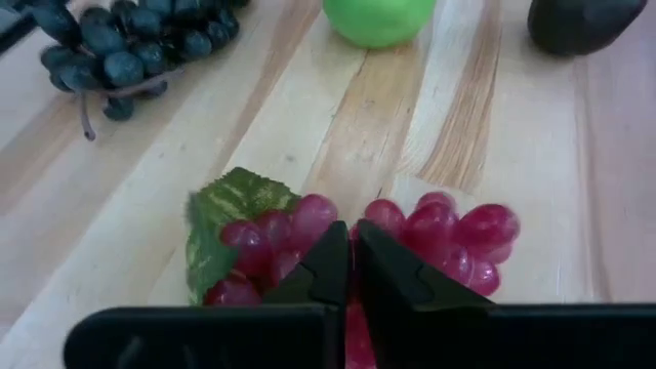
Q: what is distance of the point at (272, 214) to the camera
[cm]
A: Around 12.3 centimeters.
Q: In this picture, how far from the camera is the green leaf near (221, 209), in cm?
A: The camera is 12.6 centimeters from the green leaf near (221, 209).
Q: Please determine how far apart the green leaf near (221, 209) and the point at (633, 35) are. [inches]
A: 11.9 inches
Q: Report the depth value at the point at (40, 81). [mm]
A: About 211 millimeters from the camera.
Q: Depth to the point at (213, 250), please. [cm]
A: 11.6 centimeters from the camera.
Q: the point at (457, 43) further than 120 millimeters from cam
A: Yes.
